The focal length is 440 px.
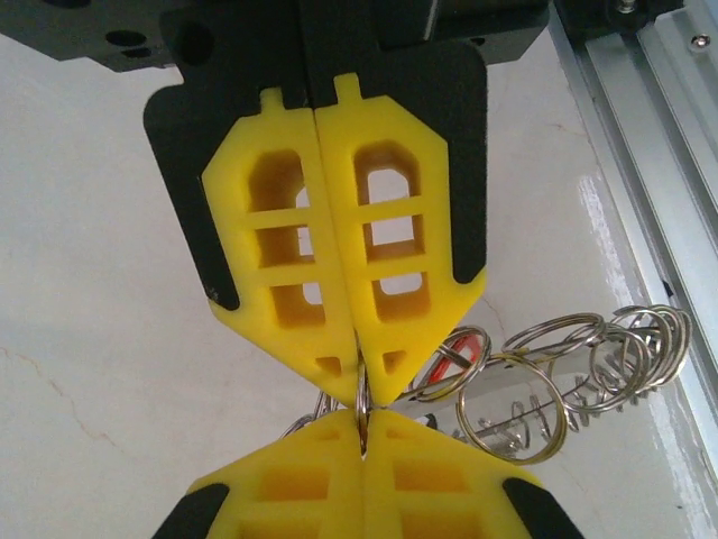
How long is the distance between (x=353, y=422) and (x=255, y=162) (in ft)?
0.17

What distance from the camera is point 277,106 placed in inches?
2.65

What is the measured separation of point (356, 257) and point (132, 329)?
0.959 ft

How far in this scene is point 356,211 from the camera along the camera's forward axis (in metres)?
0.07

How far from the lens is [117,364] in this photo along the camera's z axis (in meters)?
0.31

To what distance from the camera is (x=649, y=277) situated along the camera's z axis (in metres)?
0.24

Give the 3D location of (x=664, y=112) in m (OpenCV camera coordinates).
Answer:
(0.184, -0.094, 0.263)

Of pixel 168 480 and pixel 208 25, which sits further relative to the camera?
pixel 168 480

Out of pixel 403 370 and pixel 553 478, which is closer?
pixel 403 370

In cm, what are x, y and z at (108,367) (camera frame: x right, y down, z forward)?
(-17.9, 7.0, 31.2)

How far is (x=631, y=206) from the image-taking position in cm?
25.2

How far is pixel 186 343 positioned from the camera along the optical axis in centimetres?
30.1

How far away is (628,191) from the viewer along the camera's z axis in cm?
25.6

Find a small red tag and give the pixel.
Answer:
(447, 363)

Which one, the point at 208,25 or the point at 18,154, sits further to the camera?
the point at 18,154

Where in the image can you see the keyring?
(362, 400)

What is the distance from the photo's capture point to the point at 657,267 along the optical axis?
0.786 feet

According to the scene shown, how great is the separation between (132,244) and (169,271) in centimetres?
4.5

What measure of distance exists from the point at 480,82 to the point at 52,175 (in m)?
0.43
